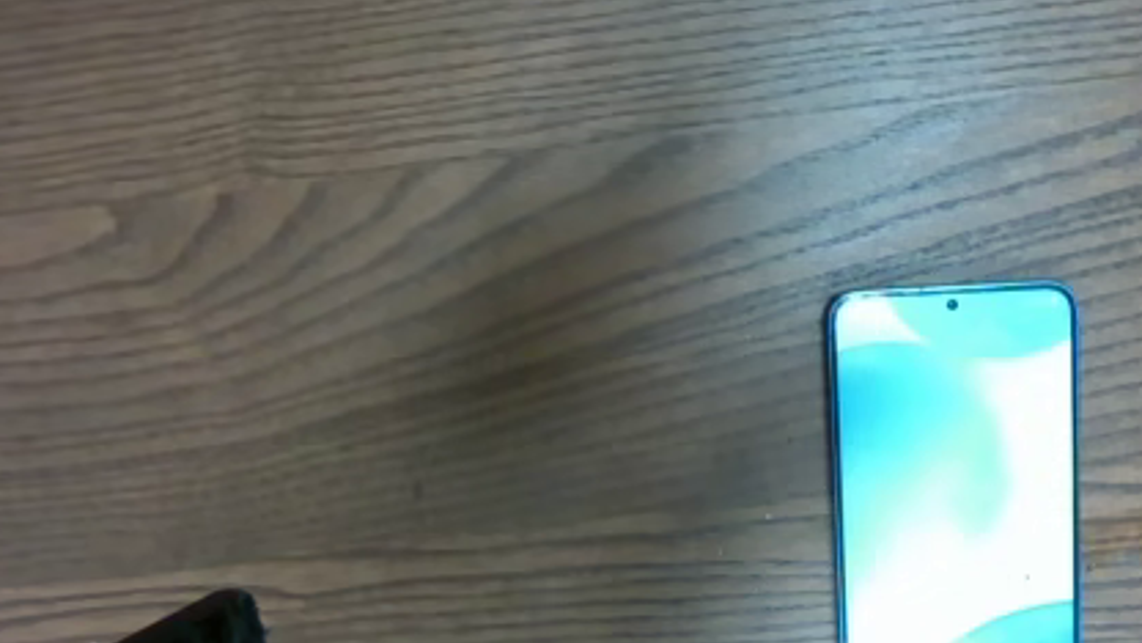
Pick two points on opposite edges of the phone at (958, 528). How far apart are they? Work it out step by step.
Physical span ≈ 7.4 cm
Endpoints: (839, 531), (1077, 527)
Span in the image = √((1077 − 839)² + (531 − 527)²) = 238 px
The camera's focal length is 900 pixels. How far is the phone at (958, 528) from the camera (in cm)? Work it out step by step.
Distance = focal length × physical span / span in the image = 900 × 7.4 / 238 = 28.0 cm
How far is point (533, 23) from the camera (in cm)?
27.4
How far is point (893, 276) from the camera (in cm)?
27.9
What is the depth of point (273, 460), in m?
0.292
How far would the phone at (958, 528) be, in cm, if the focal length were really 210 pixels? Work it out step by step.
Distance = focal length × physical span / span in the image = 210 × 7.4 / 238 = 6.5 cm
